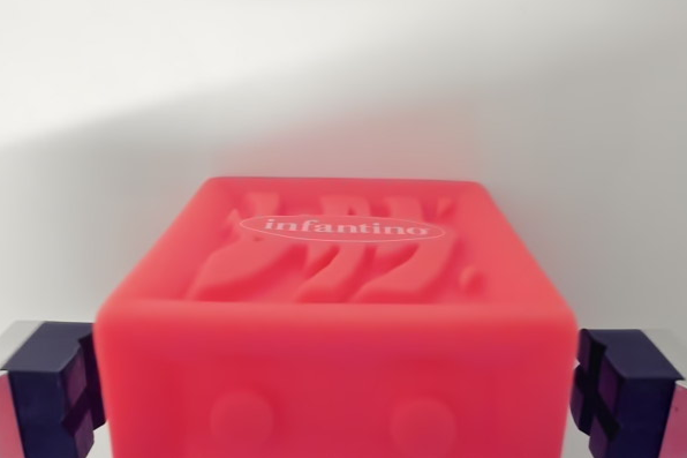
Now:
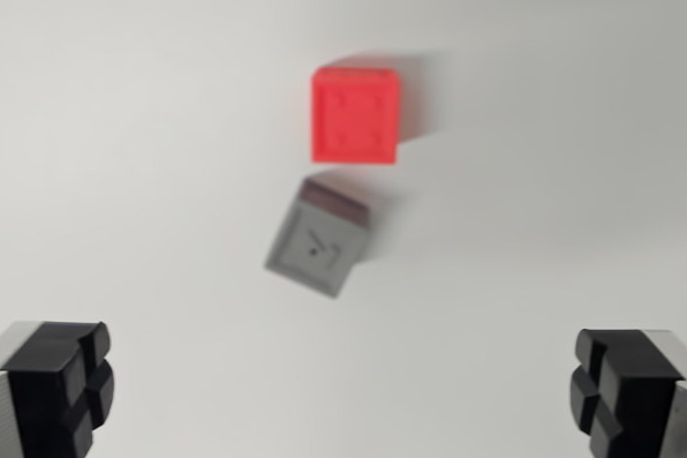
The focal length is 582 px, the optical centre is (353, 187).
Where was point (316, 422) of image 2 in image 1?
out of view
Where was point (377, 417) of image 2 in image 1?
out of view
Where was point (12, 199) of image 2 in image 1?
out of view
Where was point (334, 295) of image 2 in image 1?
out of view
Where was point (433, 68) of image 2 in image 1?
[623, 175]
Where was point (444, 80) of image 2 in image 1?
[656, 213]
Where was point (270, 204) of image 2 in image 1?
out of view
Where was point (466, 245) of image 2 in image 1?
out of view
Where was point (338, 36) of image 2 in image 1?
[282, 64]
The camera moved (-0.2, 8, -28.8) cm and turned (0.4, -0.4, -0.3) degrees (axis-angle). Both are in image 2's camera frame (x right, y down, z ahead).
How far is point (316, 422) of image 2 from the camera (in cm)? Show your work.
Match in image 1: out of view, so can't triangulate
Depth ≈ 48.5 cm
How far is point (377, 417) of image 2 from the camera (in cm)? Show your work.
Match in image 1: out of view, so can't triangulate
Depth ≈ 48.3 cm
